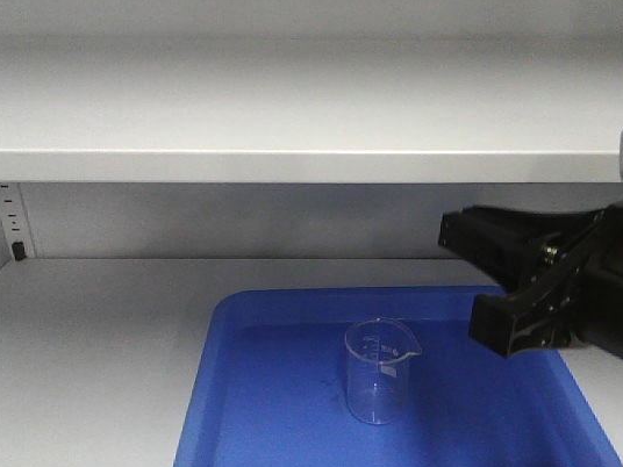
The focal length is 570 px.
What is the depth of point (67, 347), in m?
0.59
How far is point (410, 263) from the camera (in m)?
0.74
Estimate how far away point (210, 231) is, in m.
0.74
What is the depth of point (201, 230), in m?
0.74
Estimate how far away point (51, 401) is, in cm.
52.0
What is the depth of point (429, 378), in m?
0.55
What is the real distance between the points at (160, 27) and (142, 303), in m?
0.31
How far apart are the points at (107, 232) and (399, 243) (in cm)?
38.1
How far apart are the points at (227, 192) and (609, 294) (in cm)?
54.1
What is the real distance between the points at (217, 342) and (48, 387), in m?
0.16
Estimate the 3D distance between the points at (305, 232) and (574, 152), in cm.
47.1
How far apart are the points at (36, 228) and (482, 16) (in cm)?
60.4
